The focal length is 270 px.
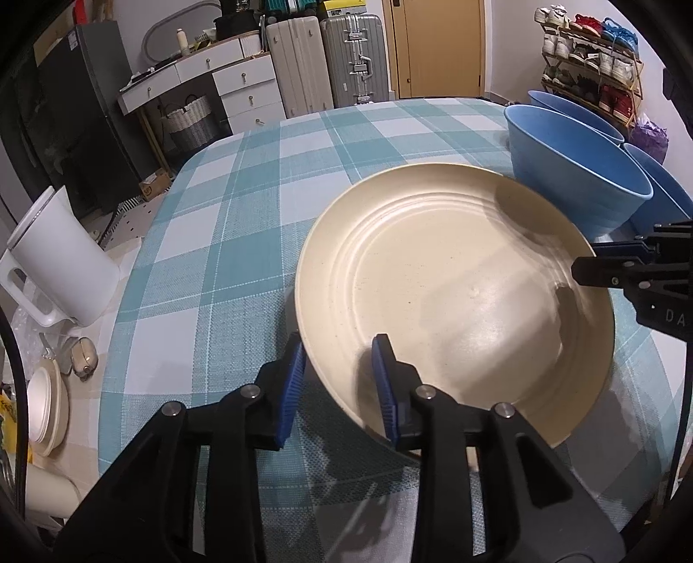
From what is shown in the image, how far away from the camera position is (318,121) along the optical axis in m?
0.417

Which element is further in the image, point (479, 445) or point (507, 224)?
point (507, 224)

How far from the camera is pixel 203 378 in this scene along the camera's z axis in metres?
0.152

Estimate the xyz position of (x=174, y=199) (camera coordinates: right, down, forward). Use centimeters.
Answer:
(-24.2, -10.3, 32.3)

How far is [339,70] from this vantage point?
120.5cm

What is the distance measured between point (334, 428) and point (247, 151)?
0.401m

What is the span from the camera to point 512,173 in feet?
0.833

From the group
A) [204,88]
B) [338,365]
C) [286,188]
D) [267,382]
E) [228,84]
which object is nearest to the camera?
[267,382]

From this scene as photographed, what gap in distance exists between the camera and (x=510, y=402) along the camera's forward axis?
0.106 m

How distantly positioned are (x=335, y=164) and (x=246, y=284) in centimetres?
18.5

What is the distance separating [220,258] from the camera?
0.739 feet

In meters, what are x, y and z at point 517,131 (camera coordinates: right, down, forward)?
(0.140, -0.110, 0.154)

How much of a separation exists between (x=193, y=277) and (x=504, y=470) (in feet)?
0.818

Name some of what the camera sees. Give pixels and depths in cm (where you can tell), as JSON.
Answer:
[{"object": "teal checked tablecloth", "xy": [242, 225], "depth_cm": 25.2}, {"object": "white kettle", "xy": [56, 269]}, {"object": "shoe rack", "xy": [593, 56]}, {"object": "big blue bowl", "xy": [572, 173]}, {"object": "large cream plate", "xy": [454, 281], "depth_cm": 15.8}]

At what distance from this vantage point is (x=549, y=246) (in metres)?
0.153

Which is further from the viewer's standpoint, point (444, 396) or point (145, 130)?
point (145, 130)

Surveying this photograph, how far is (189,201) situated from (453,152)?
1.162ft

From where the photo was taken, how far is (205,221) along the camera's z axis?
0.882 ft
